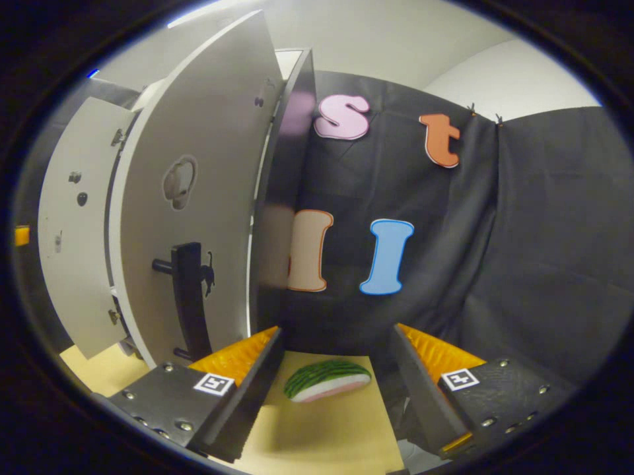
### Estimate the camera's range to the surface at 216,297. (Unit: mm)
256

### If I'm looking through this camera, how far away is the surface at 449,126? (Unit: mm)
643

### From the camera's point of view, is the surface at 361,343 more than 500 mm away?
yes

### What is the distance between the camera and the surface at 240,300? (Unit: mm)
338

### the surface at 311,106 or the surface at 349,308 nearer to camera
surface at 311,106

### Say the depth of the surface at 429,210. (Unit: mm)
707

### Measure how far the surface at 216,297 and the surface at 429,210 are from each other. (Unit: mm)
747

